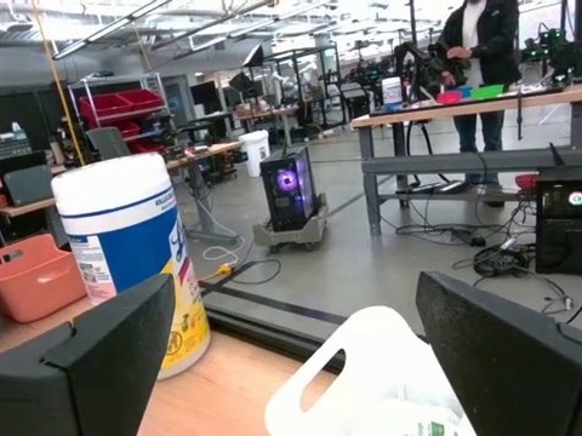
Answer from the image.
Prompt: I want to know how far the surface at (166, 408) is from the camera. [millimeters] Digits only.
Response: 351

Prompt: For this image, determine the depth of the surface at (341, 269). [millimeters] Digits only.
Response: 2044

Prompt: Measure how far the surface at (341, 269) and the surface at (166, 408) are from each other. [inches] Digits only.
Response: 68.3

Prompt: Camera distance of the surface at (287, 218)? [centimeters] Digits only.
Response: 244.2

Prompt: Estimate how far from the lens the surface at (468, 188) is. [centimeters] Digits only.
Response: 224.9

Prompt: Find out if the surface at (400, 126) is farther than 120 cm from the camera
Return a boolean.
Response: true

